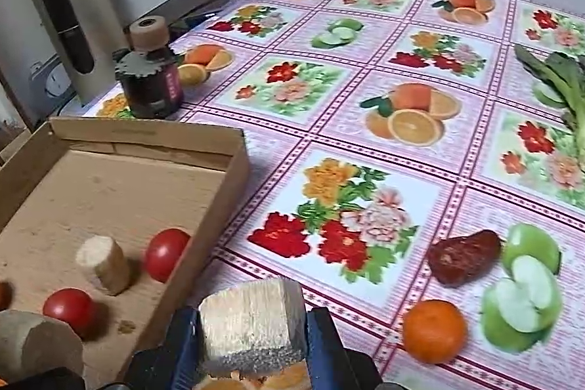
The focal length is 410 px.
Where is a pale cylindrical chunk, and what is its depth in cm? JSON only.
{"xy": [252, 324], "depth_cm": 10.6}
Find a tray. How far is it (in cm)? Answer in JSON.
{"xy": [134, 156], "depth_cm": 33.2}
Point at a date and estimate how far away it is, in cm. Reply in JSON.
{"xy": [463, 258], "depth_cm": 18.7}
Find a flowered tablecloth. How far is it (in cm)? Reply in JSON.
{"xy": [370, 130], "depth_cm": 30.2}
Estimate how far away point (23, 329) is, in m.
0.118
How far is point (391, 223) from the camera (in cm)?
24.1
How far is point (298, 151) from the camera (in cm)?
30.4
